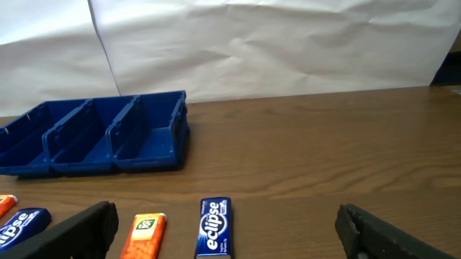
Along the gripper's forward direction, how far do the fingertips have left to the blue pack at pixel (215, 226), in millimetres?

Approx. 109 mm.

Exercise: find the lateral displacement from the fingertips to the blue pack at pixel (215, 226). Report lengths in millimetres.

From here, 19 mm to the left.

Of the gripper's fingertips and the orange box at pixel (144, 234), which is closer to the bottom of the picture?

The orange box at pixel (144, 234) is closer to the bottom edge than the gripper's fingertips.

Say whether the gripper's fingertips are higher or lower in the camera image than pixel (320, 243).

The gripper's fingertips are higher in the camera image.

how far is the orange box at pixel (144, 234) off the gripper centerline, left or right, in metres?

Roughly 0.099 m to the left for the orange box at pixel (144, 234).

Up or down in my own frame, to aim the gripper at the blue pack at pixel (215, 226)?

To aim directly at the blue pack at pixel (215, 226), the end effector must shift, in its own frame, down.

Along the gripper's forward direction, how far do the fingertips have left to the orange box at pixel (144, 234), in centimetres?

10.5 cm.

